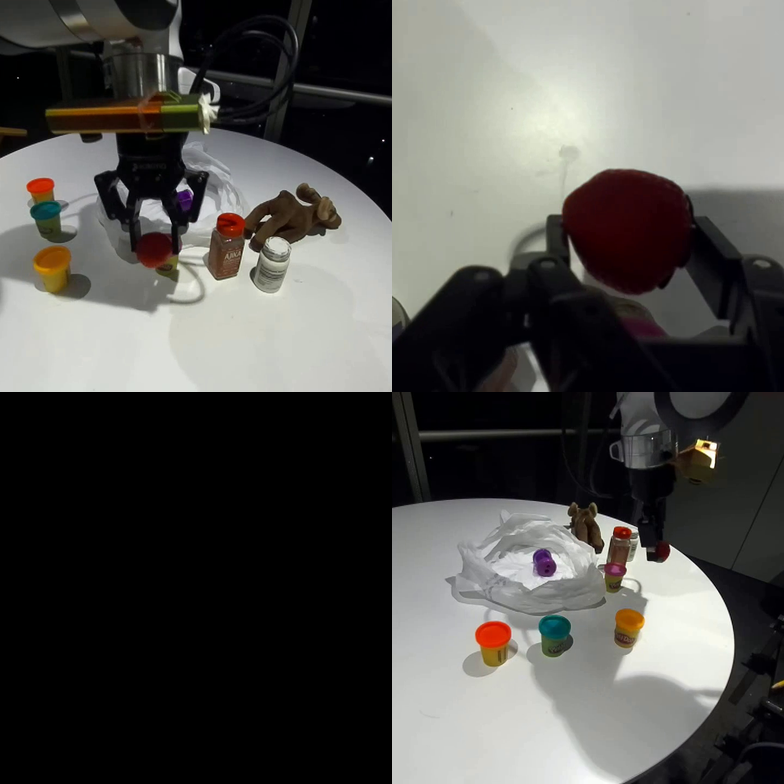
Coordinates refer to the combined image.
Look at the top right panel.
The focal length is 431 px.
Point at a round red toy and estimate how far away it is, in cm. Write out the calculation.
Position in the image: (625, 228)
Edge pixels: (595, 175), (669, 279)
Span in the image = sqrt((669 - 595)^2 + (279 - 175)^2) = 128 px
Actual span ≈ 4.5 cm
Depth = focal length * actual span / span in the image = 431 * 4.5 / 128 = 15.2 cm
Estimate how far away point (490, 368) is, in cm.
11.6
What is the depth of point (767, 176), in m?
0.263
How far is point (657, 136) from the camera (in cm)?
27.2
